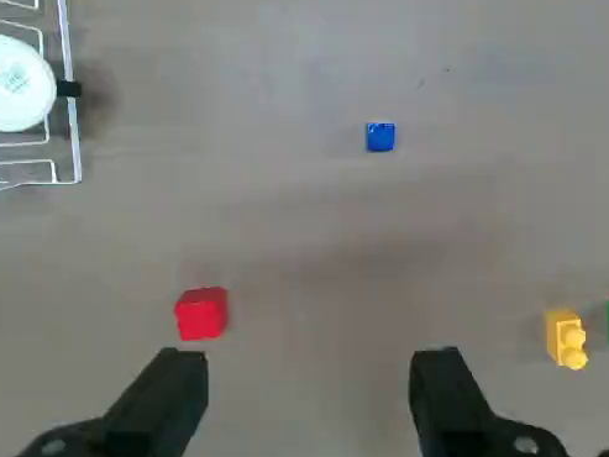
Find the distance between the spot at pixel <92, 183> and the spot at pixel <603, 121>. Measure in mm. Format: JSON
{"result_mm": 636}
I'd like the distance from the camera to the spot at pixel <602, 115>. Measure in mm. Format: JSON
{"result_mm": 553}
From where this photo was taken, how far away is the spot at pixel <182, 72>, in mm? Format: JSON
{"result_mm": 570}
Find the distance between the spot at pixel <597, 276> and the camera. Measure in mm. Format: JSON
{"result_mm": 600}
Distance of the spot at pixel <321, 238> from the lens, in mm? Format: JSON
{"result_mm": 607}
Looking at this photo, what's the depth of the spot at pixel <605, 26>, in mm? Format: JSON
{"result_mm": 529}
